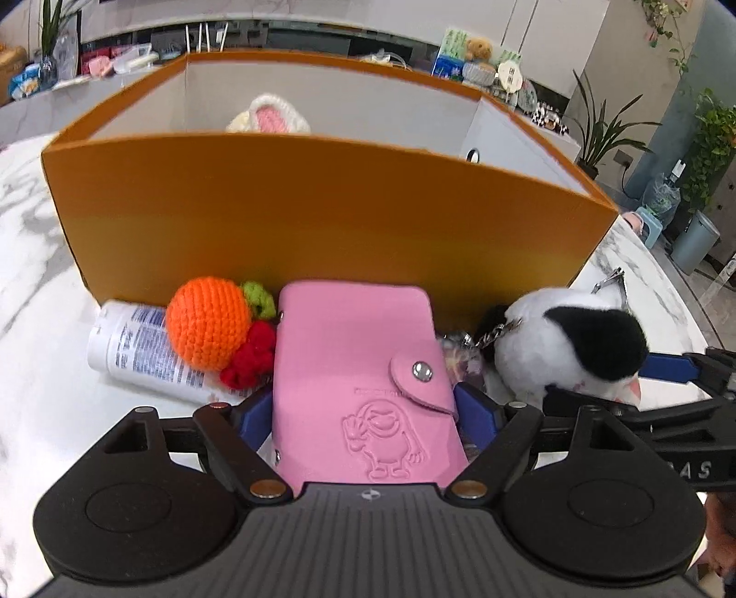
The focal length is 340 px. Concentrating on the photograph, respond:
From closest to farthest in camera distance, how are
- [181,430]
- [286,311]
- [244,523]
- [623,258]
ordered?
[244,523]
[181,430]
[286,311]
[623,258]

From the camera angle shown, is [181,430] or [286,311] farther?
[286,311]

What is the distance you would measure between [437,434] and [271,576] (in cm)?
8.6

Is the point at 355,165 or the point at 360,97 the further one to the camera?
the point at 360,97

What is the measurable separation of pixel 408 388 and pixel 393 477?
3.3 centimetres

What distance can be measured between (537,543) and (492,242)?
0.443 feet

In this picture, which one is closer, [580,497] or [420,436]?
[580,497]

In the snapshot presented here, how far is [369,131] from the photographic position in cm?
30.9

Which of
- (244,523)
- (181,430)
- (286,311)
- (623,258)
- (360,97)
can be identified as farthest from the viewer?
(623,258)

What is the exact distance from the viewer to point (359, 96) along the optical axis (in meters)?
0.278

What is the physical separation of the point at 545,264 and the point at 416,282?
73 millimetres

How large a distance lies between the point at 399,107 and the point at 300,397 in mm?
296

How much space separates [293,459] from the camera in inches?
4.15

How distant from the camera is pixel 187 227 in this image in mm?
126

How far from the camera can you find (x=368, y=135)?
312 millimetres

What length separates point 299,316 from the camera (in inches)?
5.61

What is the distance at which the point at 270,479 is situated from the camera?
6.5cm

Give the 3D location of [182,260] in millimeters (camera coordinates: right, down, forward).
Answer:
(-86, -25, 140)

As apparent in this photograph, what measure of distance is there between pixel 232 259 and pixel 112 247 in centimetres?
6.3

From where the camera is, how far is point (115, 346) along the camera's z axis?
0.462 feet

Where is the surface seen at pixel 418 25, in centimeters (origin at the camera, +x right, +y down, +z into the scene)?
(23.4, -143.8, 125.5)

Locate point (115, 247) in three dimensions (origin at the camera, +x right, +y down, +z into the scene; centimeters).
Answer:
(-12.0, -3.2, 12.7)

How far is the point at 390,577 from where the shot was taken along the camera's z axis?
0.133 ft
